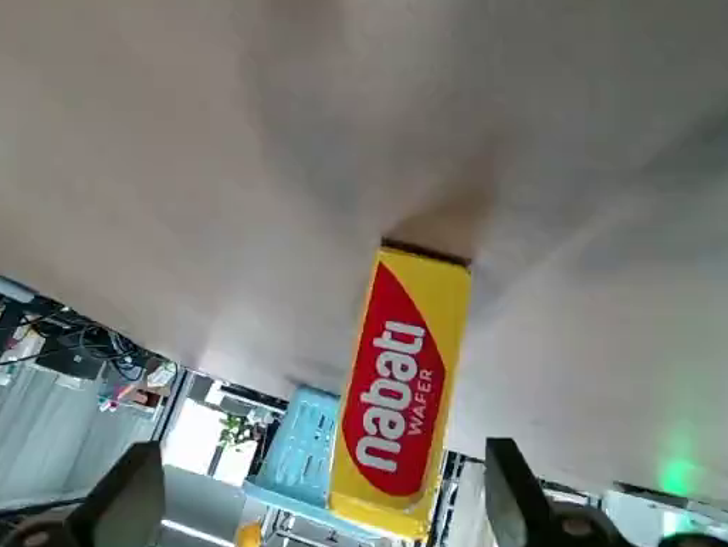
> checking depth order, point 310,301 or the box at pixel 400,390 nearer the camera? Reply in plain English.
Pretty sure it's the box at pixel 400,390.
